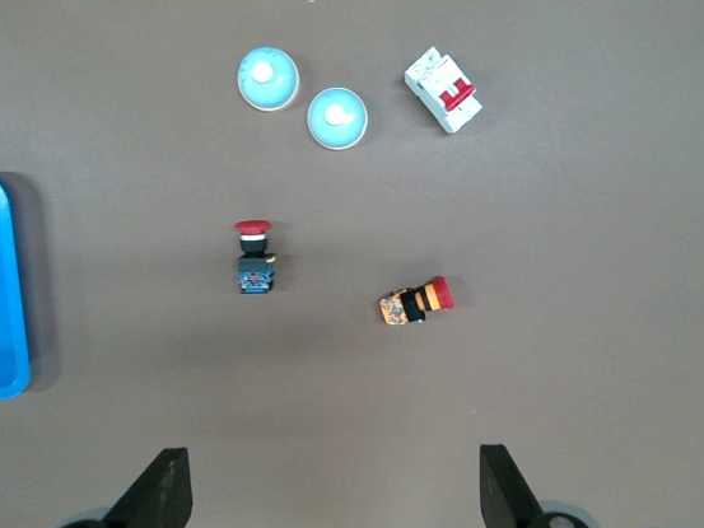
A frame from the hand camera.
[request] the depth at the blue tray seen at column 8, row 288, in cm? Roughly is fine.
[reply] About 56 cm
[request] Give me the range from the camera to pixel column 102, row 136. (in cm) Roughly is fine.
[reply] About 56 cm
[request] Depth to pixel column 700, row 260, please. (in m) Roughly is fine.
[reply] About 0.54 m
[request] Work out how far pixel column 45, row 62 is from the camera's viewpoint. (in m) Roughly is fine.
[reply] About 0.55 m
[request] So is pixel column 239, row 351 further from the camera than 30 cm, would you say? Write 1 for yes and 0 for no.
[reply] 1
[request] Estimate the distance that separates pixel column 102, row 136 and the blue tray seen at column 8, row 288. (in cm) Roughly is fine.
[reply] About 20 cm
